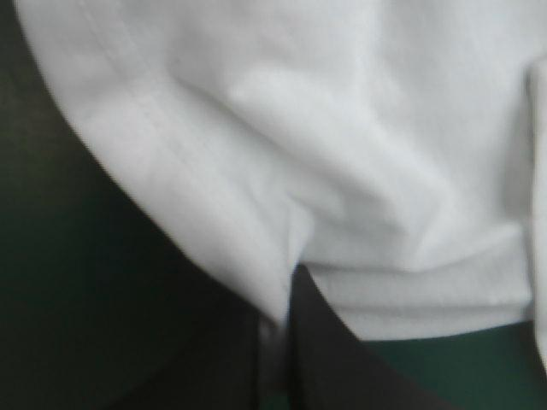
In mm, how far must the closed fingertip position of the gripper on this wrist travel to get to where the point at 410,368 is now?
52

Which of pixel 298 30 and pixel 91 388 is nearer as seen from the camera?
pixel 298 30

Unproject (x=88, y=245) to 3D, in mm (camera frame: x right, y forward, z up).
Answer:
(-48, 112, -16)

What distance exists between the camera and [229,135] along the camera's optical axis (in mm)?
105

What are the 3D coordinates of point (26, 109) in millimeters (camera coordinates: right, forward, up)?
(-57, 100, 18)

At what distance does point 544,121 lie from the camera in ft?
0.388

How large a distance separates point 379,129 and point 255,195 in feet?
0.121

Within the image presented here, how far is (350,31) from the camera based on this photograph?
0.104m

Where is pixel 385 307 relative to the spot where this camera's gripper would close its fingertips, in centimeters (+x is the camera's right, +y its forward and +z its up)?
(3.3, 0.6, -0.5)

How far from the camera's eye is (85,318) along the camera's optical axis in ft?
0.392

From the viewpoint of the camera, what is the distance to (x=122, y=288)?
0.117 meters

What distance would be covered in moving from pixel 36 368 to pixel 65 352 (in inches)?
0.41

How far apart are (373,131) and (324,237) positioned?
31 mm

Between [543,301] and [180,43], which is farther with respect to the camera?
[543,301]

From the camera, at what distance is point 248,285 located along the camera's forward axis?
101 millimetres

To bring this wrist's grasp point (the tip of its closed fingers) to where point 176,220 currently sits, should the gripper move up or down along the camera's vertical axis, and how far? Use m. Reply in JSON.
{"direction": "up", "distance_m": 0.022}

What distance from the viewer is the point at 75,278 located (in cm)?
11.5

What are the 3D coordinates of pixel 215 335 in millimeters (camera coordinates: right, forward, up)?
(-10, 81, -29)

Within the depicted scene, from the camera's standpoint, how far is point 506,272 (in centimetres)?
12.8

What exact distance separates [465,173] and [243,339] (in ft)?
0.262

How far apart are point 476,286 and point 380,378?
7.6 centimetres

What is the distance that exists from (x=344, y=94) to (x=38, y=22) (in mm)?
72

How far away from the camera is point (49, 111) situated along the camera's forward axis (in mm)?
101

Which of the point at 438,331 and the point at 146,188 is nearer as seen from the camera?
the point at 146,188

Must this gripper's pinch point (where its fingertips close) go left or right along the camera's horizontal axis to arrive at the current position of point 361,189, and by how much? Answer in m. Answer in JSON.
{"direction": "right", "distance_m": 0.022}
